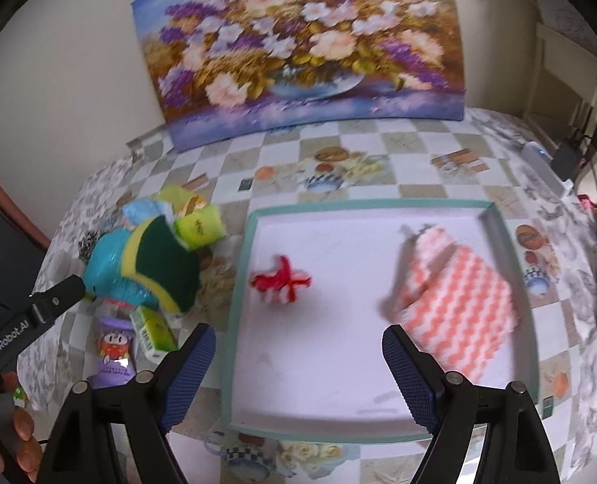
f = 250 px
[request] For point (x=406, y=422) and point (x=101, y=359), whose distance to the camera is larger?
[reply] point (x=101, y=359)
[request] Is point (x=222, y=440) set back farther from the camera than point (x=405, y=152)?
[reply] No.
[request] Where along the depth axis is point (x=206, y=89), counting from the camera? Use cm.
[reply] 37.9
